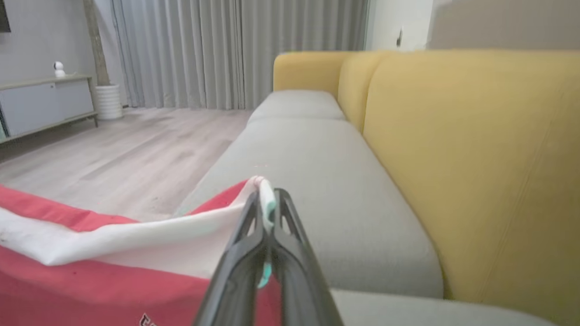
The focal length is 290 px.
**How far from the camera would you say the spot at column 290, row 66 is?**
approx. 269.7 centimeters

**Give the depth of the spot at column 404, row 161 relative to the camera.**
approx. 87.1 centimeters

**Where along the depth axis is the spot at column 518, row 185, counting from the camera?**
approx. 43.9 centimeters

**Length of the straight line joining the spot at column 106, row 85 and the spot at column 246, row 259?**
approx. 366.6 centimeters

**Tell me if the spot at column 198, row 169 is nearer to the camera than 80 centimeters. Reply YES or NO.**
NO

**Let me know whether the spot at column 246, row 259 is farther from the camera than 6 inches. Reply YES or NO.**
NO

